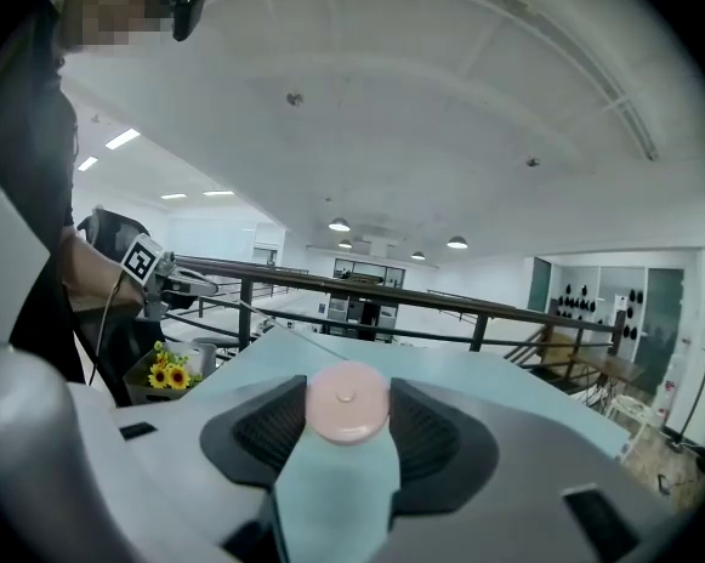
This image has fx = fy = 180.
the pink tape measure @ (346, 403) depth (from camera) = 0.09 metres
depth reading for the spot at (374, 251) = 6.60 metres
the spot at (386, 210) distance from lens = 4.96 metres
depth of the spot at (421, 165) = 3.05 metres
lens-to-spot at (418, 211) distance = 4.74 metres
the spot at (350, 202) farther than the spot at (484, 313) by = 3.82 metres
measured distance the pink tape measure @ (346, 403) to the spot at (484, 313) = 1.14 metres
